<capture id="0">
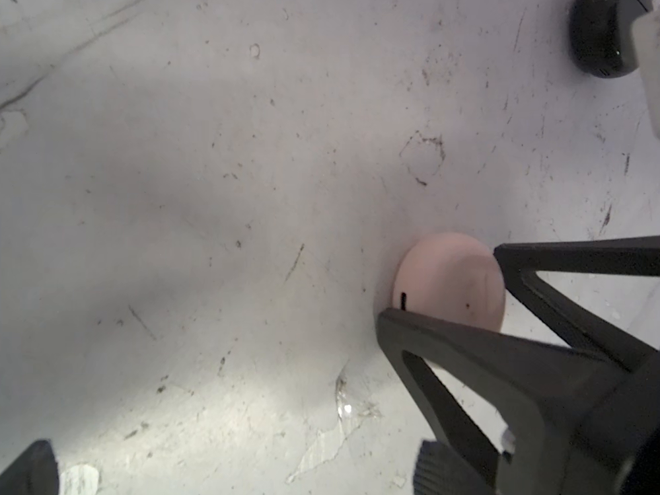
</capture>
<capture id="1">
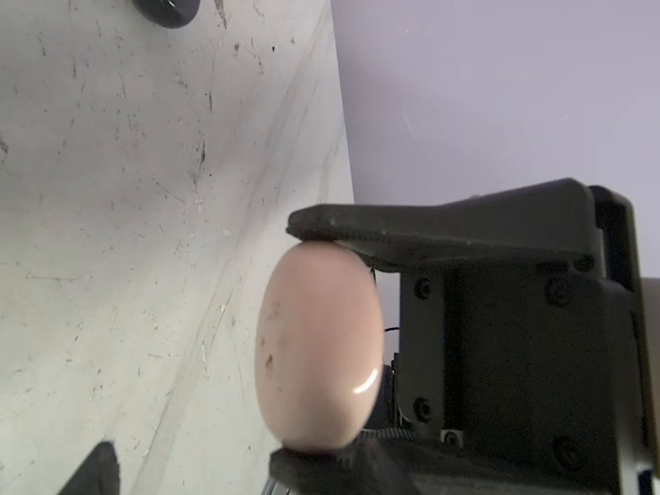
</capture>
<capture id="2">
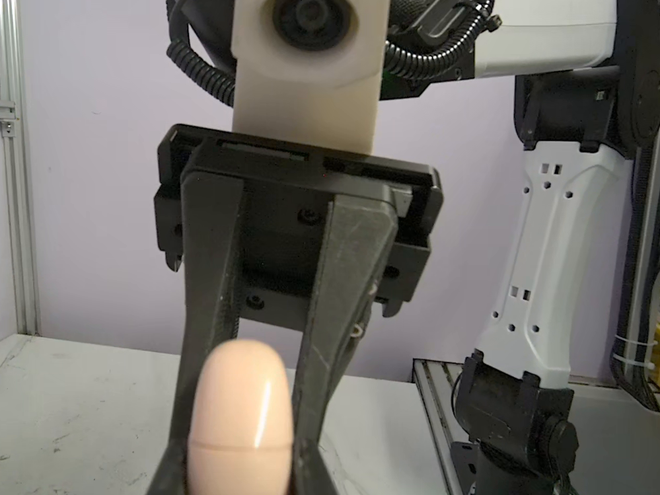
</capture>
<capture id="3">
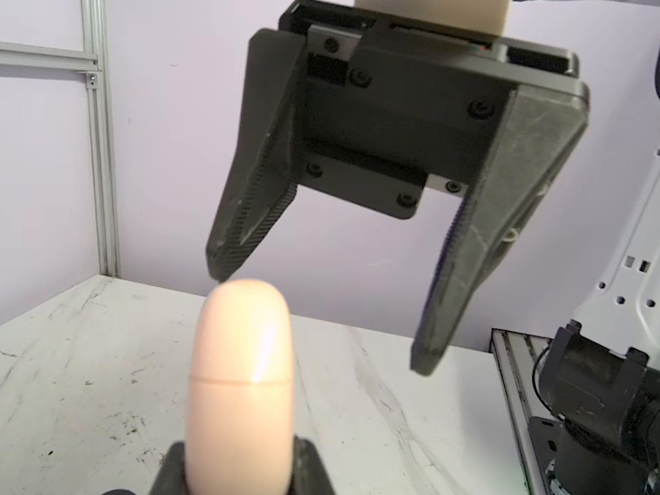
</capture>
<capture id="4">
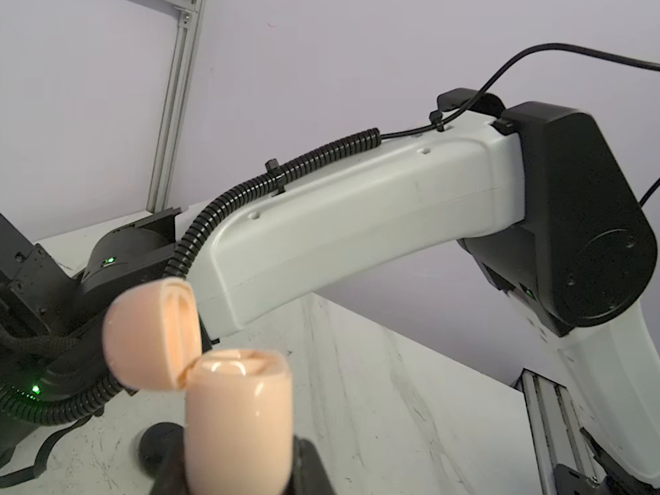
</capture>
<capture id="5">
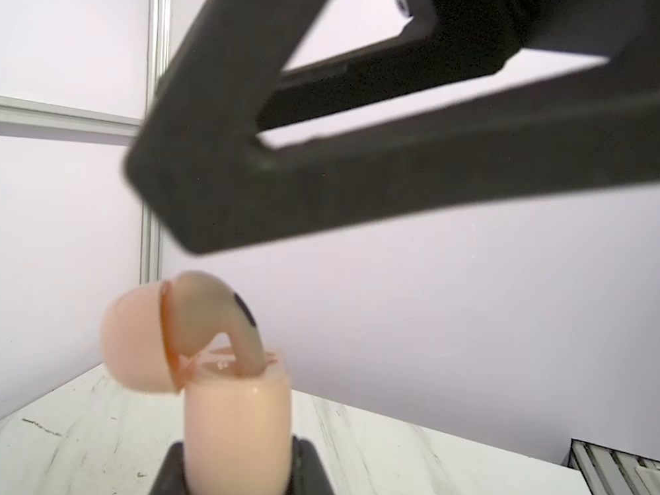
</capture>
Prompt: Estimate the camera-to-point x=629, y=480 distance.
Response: 672 millimetres

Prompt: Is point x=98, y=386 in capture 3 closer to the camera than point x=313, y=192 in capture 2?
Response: no

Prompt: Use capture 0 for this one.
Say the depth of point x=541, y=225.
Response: 245 millimetres

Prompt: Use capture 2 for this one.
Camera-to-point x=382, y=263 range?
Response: 142 millimetres

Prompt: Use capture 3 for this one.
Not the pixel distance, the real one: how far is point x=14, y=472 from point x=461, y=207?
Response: 476 millimetres

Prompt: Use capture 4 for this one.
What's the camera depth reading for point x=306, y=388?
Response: 548 millimetres

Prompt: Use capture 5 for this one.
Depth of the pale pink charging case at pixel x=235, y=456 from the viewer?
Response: 78 millimetres

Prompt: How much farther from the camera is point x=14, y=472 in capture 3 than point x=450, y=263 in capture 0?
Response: 212 millimetres

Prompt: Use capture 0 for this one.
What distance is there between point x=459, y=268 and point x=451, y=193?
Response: 36 millimetres

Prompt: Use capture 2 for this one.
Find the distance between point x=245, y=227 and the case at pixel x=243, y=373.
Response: 74 millimetres

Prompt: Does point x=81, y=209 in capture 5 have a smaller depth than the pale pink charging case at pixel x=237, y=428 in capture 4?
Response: no

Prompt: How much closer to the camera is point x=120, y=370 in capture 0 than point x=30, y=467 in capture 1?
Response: 27 millimetres

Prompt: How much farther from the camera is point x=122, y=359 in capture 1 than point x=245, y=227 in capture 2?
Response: 38 millimetres

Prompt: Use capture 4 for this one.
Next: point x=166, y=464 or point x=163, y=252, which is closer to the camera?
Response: point x=166, y=464

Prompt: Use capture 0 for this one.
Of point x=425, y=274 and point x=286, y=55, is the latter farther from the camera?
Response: no

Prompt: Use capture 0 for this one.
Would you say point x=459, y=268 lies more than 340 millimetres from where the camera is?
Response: no

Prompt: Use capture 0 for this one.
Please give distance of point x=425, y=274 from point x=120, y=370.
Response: 114 millimetres

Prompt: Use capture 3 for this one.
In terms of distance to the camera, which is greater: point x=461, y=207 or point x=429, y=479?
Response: point x=429, y=479

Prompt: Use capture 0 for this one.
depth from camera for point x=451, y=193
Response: 203 millimetres

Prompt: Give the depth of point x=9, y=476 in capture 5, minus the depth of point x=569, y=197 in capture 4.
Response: 210 millimetres

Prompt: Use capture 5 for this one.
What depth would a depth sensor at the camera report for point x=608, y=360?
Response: 718 millimetres

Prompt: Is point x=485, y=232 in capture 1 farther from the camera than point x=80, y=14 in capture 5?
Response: no

